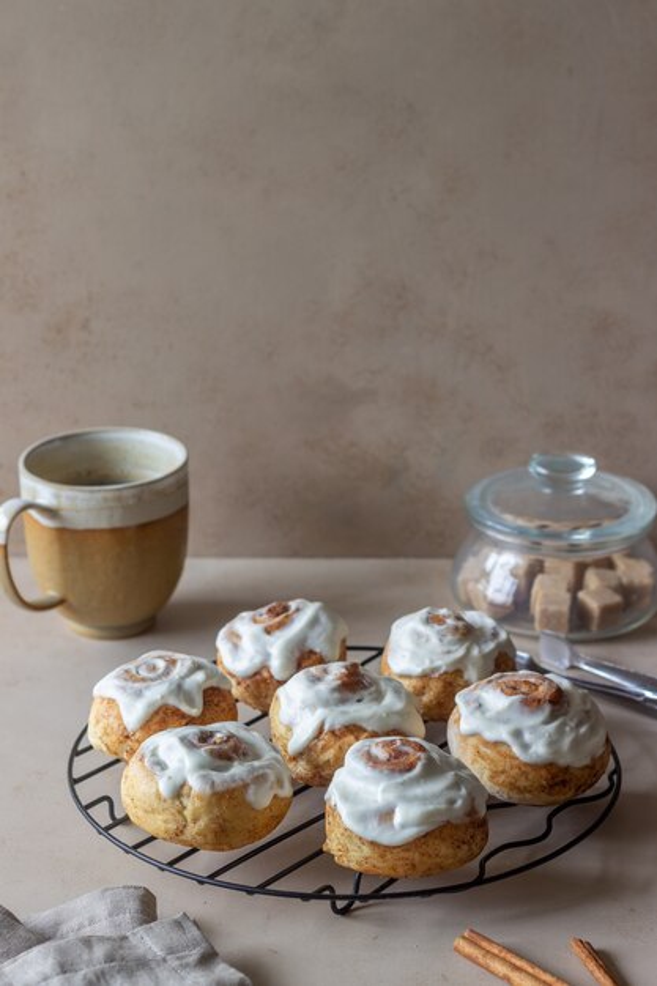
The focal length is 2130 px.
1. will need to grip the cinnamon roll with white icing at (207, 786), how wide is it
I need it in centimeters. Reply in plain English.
Around 8.4 centimeters across.
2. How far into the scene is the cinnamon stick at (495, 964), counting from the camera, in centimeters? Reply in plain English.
Its depth is about 99.5 centimeters.
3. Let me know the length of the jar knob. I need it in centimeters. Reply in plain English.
4.1 centimeters end to end.
